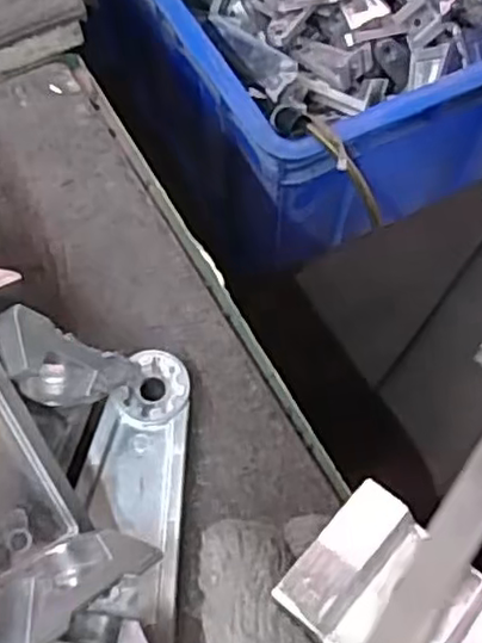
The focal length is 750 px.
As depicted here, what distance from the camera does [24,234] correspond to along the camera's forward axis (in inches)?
10.98

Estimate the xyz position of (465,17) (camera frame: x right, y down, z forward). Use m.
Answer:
(0.244, -0.331, 0.789)

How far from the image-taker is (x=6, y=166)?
29.0 cm

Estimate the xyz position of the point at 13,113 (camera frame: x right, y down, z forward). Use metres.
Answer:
(-0.089, -0.082, 0.298)

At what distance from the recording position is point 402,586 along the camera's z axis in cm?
15.3

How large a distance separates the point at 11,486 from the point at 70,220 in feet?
0.353

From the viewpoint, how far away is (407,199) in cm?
66.3

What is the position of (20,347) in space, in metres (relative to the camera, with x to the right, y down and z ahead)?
(-0.061, 0.007, 0.216)

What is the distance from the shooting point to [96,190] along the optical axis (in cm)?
28.7

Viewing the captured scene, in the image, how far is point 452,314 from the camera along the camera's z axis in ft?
1.263

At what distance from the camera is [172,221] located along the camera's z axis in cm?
28.4

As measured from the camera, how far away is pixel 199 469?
9.78 inches

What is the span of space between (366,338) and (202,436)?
0.591 feet

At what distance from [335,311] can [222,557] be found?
0.263 m

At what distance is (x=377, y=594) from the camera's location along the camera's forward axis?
6.01 inches
